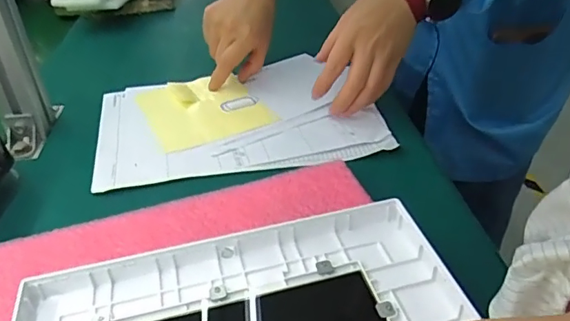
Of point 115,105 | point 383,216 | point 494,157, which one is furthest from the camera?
point 494,157

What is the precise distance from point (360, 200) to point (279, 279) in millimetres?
111

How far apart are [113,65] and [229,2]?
24.5 centimetres

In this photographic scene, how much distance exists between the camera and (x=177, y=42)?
76.8cm

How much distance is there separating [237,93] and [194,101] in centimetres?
5.4

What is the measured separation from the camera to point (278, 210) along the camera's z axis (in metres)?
0.400

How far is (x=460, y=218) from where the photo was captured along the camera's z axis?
399 millimetres

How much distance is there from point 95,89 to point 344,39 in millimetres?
348

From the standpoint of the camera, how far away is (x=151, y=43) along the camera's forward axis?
791 mm

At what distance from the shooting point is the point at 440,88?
0.755 m

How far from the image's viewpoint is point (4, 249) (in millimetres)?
372

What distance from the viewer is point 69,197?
0.458m

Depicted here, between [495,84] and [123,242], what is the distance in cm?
60.0

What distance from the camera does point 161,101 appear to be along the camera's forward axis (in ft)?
1.957

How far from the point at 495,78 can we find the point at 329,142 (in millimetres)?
377

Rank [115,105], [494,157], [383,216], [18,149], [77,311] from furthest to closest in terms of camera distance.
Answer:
[494,157] → [115,105] → [18,149] → [383,216] → [77,311]

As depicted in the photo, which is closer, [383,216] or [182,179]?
[383,216]

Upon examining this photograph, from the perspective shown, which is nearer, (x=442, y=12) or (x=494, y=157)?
(x=442, y=12)

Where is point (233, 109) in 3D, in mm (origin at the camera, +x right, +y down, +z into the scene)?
(-60, -59, 577)

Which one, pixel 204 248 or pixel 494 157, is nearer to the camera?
pixel 204 248

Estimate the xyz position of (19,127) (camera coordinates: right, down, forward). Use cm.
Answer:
(-27.6, -3.4, 52.5)

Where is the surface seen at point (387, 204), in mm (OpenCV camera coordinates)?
(73, 31, 356)

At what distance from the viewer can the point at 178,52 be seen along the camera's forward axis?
733mm
